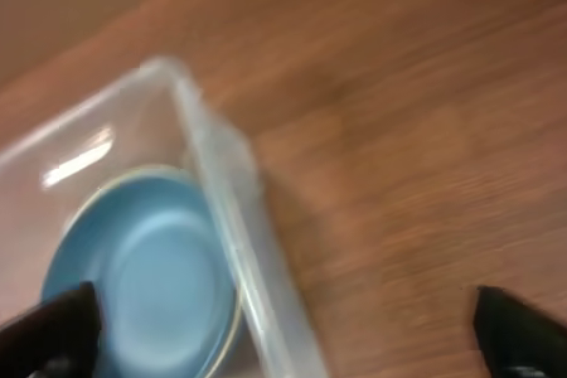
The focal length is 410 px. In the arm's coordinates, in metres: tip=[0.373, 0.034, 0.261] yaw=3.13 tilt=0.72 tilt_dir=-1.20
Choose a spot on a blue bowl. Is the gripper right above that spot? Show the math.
Blue bowl: at (140, 247)
Where the gripper would land: (397, 263)
Gap right in the image ≈ -0.234 m
Gap up in the image ≈ 0.010 m
Image right, in the arm's axes = (cos(yaw), sin(yaw)) = (cos(3.13), sin(3.13)) = (-1.000, 0.012)
Image up, in the arm's axes = (-sin(yaw), cos(yaw)) = (-0.012, -1.000)
Move = gap right · image right + gap up · image up = -0.234 · (-1.000, 0.012) + 0.010 · (-0.012, -1.000) = (0.234, -0.013) m
Target = tip + move = (0.373, 0.034) + (0.234, -0.013) = (0.607, 0.021) m
Length of the move = √(0.234² + (-0.013)²) = 0.234 m
Lined up (within 0.02 m)? 0.234 ≥ 0.02, so no
